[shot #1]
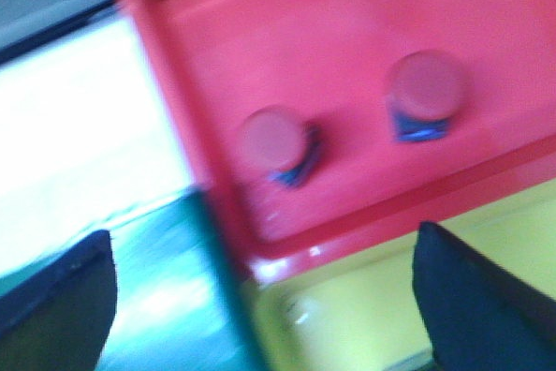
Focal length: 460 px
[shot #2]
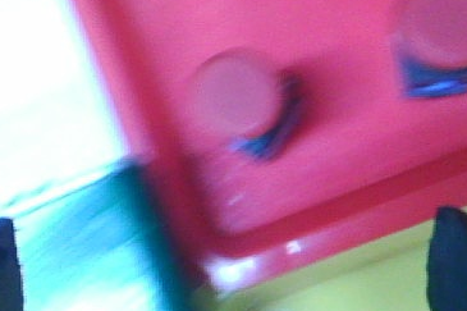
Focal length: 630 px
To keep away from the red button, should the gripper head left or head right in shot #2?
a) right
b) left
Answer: b
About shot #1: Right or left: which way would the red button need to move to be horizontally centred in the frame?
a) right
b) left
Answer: b
